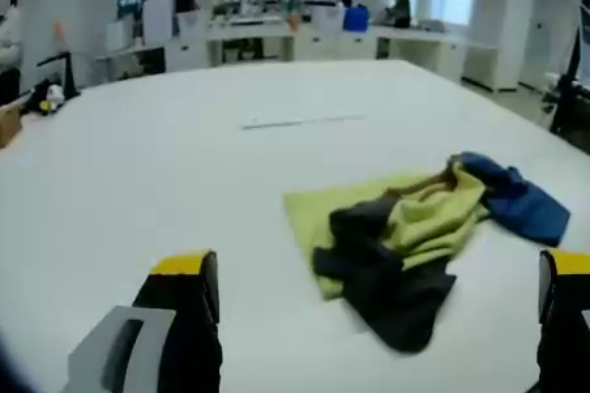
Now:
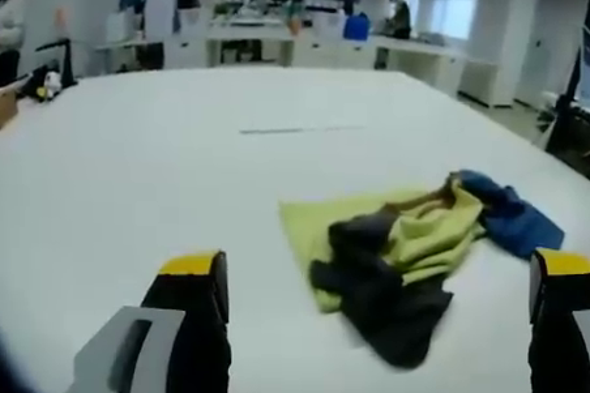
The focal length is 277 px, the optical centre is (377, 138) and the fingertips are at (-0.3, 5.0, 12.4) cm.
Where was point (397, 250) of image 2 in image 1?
[398, 234]
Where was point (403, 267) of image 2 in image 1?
[405, 251]
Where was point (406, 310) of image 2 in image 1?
[408, 294]
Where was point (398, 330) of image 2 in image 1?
[400, 316]
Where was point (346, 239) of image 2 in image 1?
[347, 226]
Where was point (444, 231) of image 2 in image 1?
[446, 214]
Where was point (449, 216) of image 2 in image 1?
[451, 198]
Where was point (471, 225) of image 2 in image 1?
[474, 207]
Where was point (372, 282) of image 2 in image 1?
[373, 267]
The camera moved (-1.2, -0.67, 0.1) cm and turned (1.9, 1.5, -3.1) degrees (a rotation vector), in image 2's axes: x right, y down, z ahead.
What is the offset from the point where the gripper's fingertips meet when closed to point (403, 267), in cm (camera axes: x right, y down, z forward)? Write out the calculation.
Match in image 1: (405, 251)
Lens distortion: too large to triangulate
Depth ≈ 26.1 cm
Right of the camera ≈ 2.7 cm
Down from the camera ≈ 13.1 cm
Offset = (right, down, depth) - fingertips = (2.7, 13.1, 26.1) - (-0.3, 5.0, 12.4) = (3.0, 8.1, 13.7) cm
If I closed now, would that point be between the fingertips? no
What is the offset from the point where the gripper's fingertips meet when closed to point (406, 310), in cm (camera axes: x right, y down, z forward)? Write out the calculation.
Match in image 1: (408, 294)
Lens distortion: too large to triangulate
Depth ≈ 20.7 cm
Right of the camera ≈ 2.5 cm
Down from the camera ≈ 14.9 cm
Offset = (right, down, depth) - fingertips = (2.5, 14.9, 20.7) - (-0.3, 5.0, 12.4) = (2.8, 9.9, 8.3) cm
If I closed now, would that point be between the fingertips? no
